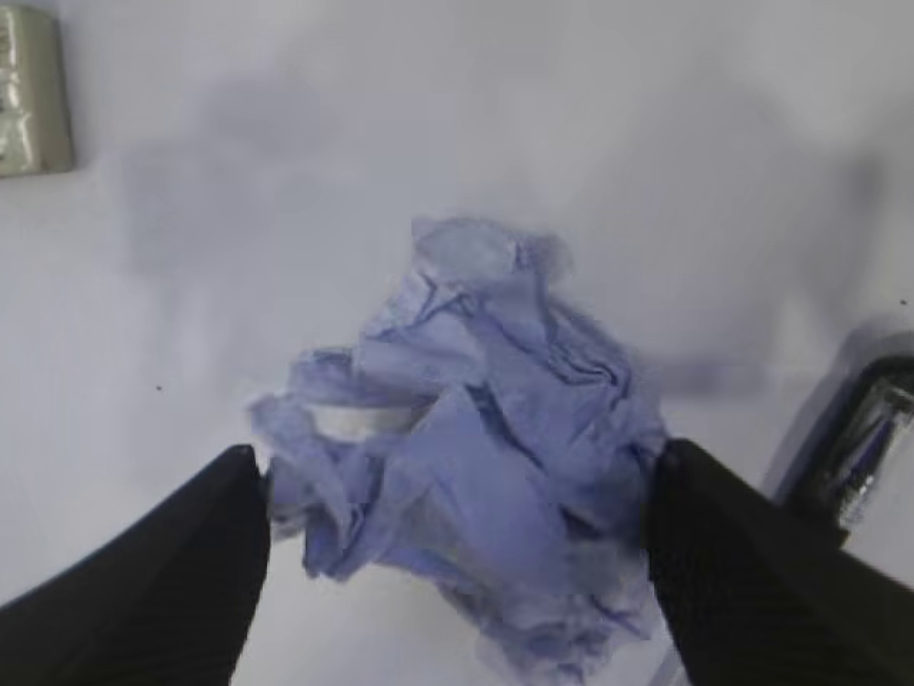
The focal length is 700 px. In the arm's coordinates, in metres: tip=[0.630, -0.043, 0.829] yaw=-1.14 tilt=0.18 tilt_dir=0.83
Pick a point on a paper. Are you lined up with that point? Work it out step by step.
Paper: at (486, 430)
Going straight down, the gripper lands at: (452, 463)
Gap right in the image ≈ 0.006 m
Gap up in the image ≈ 0.008 m
Image right, in the arm's axes = (cos(yaw), sin(yaw)) = (cos(-1.14), sin(-1.14)) = (0.418, -0.909)
Image up, in the arm's axes = (-sin(yaw), cos(yaw)) = (0.909, 0.418)
Move = gap right * image right + gap up * image up = 0.006 * (0.418, -0.909) + 0.008 * (0.909, 0.418) = (0.010, -0.002) m
Target = tip + move = (0.630, -0.043) + (0.010, -0.002) = (0.640, -0.045) m
Length of the move = sqrt(0.010^2 + (-0.002)^2) = 0.010 m
Lined up (within 0.02 m)? 0.010 < 0.02, so yes
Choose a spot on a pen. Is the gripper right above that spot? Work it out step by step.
Pen: at (857, 445)
Going straight down, the gripper lands at: (452, 463)
Gap right in the image ≈ 0.080 m
Gap up in the image ≈ -0.005 m (measured parallel to the ground, though from here the point appears above the landing spot)
Image right, in the arm's axes = (cos(yaw), sin(yaw)) = (cos(-1.14), sin(-1.14)) = (0.418, -0.909)
Image up, in the arm's axes = (-sin(yaw), cos(yaw)) = (0.909, 0.418)
Move = gap right * image right + gap up * image up = 0.080 * (0.418, -0.909) + (-0.005) * (0.909, 0.418) = (0.029, -0.075) m
Target = tip + move = (0.630, -0.043) + (0.029, -0.075) = (0.659, -0.118) m
Length of the move = sqrt(0.029^2 + (-0.075)^2) = 0.080 m
Lined up (within 0.02 m)? 0.080 >= 0.02, so no
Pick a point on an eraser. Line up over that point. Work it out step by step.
Eraser: at (29, 93)
Going straight down, the gripper lands at: (452, 463)
Gap right in the image ≈ -0.083 m
Gap up in the image ≈ 0.062 m
Image right, in the arm's axes = (cos(yaw), sin(yaw)) = (cos(-1.14), sin(-1.14)) = (0.418, -0.909)
Image up, in the arm's axes = (-sin(yaw), cos(yaw)) = (0.909, 0.418)
Move = gap right * image right + gap up * image up = -0.083 * (0.418, -0.909) + 0.062 * (0.909, 0.418) = (0.022, 0.101) m
Target = tip + move = (0.630, -0.043) + (0.022, 0.101) = (0.652, 0.058) m
Length of the move = sqrt(0.022^2 + 0.101^2) = 0.103 m
Lined up to begin with (within 0.02 m)? 0.103 >= 0.02, so no
